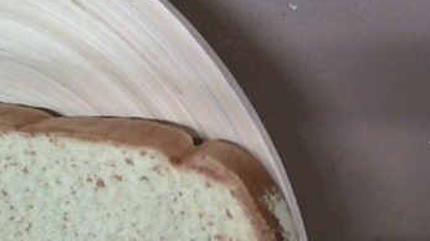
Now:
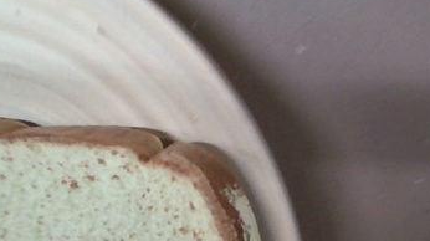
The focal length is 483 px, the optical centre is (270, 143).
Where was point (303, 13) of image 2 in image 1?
out of view
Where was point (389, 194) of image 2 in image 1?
[400, 158]
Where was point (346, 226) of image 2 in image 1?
[355, 195]
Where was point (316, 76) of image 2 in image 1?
[312, 35]
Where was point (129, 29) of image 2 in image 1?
out of view
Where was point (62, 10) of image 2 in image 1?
out of view
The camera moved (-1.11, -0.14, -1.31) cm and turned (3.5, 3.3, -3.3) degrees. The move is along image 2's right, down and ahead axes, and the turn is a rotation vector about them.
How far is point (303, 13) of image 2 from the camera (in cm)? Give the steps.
In image 1: out of view, so can't triangulate
Estimated depth ≈ 18.9 cm
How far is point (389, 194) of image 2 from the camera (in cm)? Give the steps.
In image 1: (400, 158)
Lens distortion: small
Corrected for the turn = (400, 158) rotated by (-3.5, -3.3, 3.3) degrees = (369, 194)
Shift in x = 369 - 389 = -20 px
Pixels from centre = 369 - 270 = 99 px
Depth = (focal length × move right - pixels from centre × move ahead) / shift = (483 × (-1.11) - 99 × (-1.31)) / (-20) = (-536.13 - (-129.69)) / (-20) = -406.44 / (-20) = 20.3 cm
